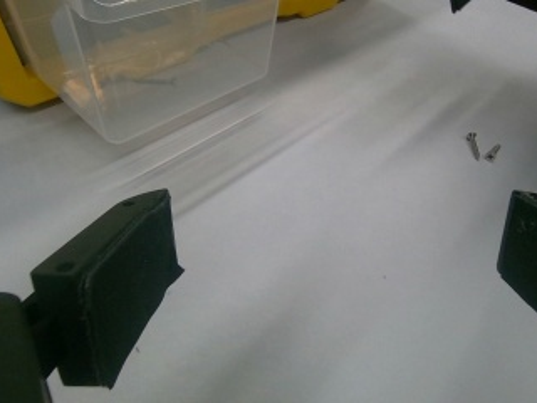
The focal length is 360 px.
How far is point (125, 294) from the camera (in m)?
0.068
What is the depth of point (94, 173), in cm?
19.8
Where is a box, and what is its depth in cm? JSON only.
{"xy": [140, 61], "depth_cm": 16.6}
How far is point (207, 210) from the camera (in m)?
0.195
